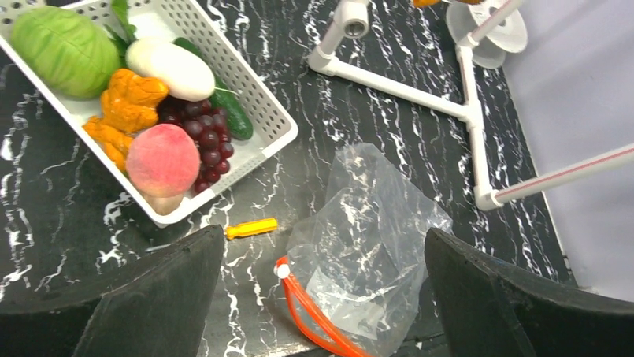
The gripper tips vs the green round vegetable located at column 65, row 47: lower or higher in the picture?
Lower.
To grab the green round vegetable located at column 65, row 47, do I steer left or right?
left
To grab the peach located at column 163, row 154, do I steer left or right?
left
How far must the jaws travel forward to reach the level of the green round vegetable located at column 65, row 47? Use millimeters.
252
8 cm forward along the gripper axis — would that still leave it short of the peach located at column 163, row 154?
Yes.
